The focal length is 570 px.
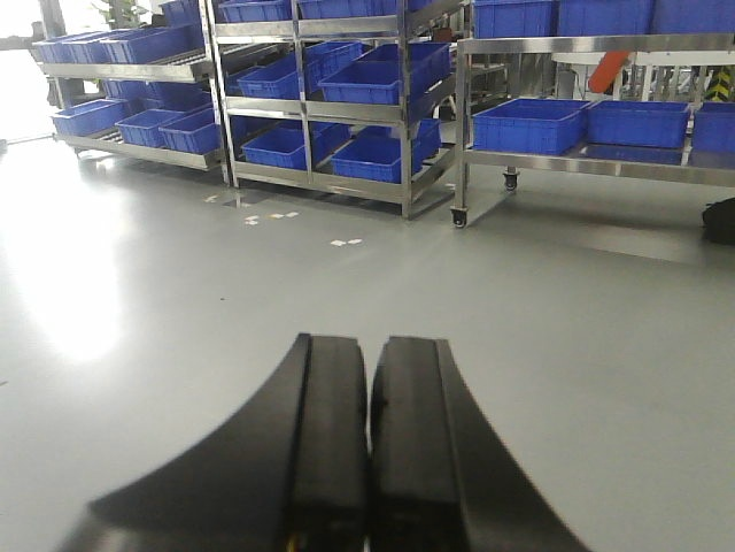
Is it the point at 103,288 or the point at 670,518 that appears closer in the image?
the point at 670,518

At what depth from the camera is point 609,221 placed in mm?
2634

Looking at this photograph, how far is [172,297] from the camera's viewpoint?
2156mm

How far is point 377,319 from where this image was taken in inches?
75.38

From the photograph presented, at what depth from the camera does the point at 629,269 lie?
2.16m

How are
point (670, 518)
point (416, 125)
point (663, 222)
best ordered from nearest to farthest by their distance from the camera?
point (670, 518) → point (663, 222) → point (416, 125)

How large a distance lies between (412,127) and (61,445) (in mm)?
2087

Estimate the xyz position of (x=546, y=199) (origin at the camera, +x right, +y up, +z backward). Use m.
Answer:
(1.000, 0.264, -2.962)

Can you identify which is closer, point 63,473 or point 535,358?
point 63,473

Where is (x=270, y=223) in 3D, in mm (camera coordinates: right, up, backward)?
(-419, 134, -2843)

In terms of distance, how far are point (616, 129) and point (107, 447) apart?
2.36 metres

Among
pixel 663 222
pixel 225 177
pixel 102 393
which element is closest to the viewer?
pixel 102 393

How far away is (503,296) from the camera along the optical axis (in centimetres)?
202.8

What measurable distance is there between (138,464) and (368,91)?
1.93m

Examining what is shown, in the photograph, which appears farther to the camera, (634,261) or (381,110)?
(381,110)

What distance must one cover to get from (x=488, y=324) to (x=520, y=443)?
21.39 inches

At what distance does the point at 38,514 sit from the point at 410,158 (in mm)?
2050

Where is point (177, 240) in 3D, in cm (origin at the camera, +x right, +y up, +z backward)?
(-83.5, 4.4, -268.8)

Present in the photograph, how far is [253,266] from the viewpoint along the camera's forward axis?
2.38m

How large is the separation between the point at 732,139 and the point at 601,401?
149.9 cm

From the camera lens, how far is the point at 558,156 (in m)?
2.37

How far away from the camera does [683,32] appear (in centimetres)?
211.7

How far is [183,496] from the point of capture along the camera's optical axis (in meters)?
0.07
